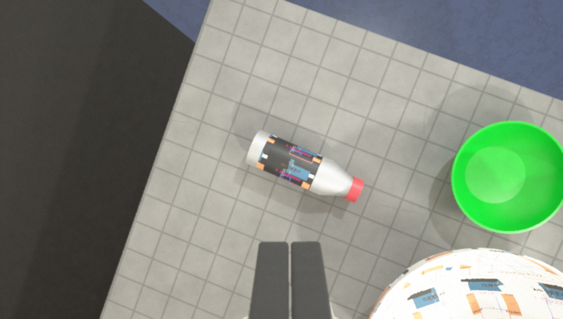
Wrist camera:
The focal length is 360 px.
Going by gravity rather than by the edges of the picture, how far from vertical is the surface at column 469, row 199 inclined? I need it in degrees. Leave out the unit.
48
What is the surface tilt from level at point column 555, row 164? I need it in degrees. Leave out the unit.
59
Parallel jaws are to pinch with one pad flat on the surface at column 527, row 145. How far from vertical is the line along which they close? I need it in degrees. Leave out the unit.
44
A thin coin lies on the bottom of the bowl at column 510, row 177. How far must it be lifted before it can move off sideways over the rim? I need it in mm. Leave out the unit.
35
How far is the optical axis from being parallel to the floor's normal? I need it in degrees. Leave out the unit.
6
